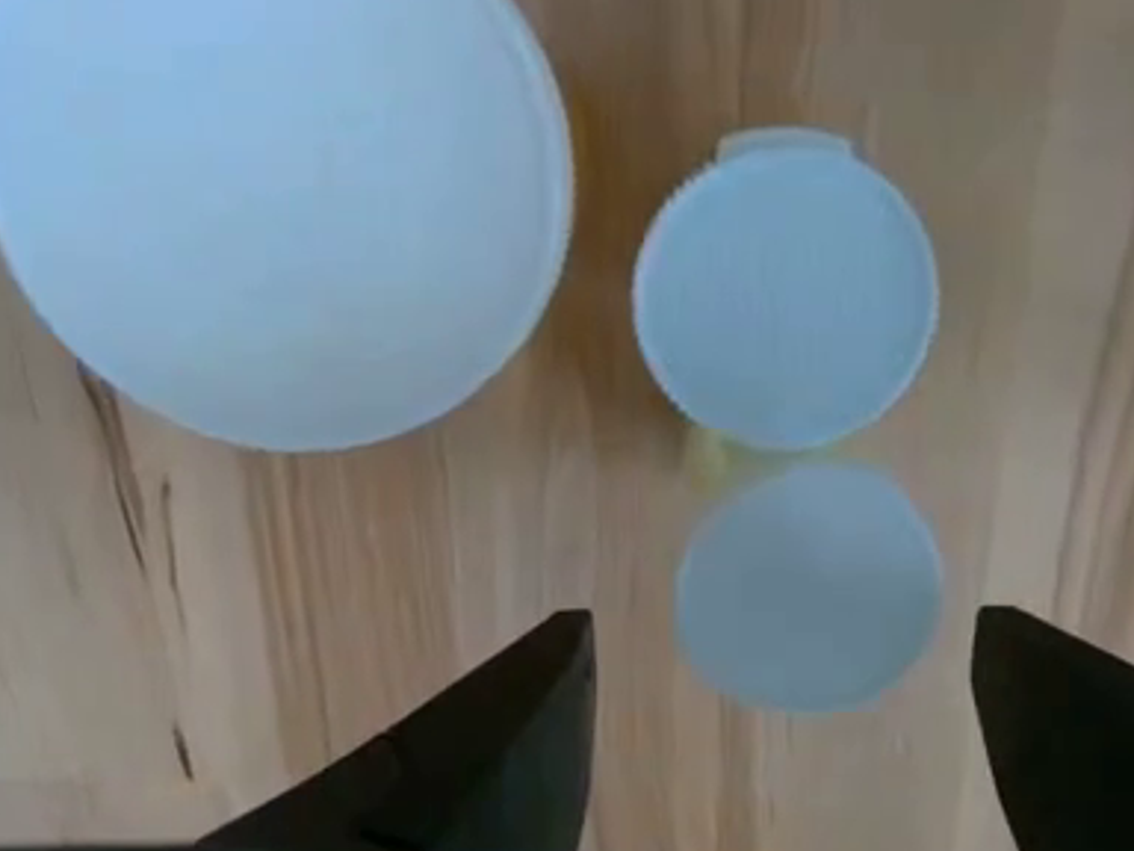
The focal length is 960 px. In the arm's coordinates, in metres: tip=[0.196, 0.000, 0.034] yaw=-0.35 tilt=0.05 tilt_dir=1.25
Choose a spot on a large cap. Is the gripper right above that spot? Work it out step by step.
Large cap: pixel (270, 187)
Going straight down, the gripper lands at: (805, 645)
Offset right in the picture: about -0.044 m
Offset up in the picture: about 0.050 m
Picture right, in the arm's axes = (cos(yaw), sin(yaw)) = (cos(-0.35), sin(-0.35)) = (0.939, -0.343)
Picture up, in the arm's axes = (-sin(yaw), cos(yaw)) = (0.343, 0.939)
Move = offset right * picture right + offset up * picture up = -0.044 * (0.939, -0.343) + 0.050 * (0.343, 0.939) = (-0.024, 0.062) m
Target = tip + move = (0.196, 0.000) + (-0.024, 0.062) = (0.172, 0.062) m
Length of the move = sqrt((-0.024)^2 + 0.062^2) = 0.066 m
Lined up (within 0.02 m)? 0.066 >= 0.02, so no
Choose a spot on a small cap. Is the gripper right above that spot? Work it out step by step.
Small cap: pixel (810, 583)
Going straight down, the gripper lands at: (805, 645)
Offset right in the picture: about -0.002 m
Offset up in the picture: about 0.013 m
Picture right, in the arm's axes = (cos(yaw), sin(yaw)) = (cos(-0.35), sin(-0.35)) = (0.939, -0.343)
Picture up, in the arm's axes = (-sin(yaw), cos(yaw)) = (0.343, 0.939)
Move = offset right * picture right + offset up * picture up = -0.002 * (0.939, -0.343) + 0.013 * (0.343, 0.939) = (0.003, 0.013) m
Target = tip + move = (0.196, 0.000) + (0.003, 0.013) = (0.199, 0.013) m
Length of the move = sqrt(0.003^2 + 0.013^2) = 0.013 m
Lined up (within 0.02 m)? 0.013 < 0.02, so yes
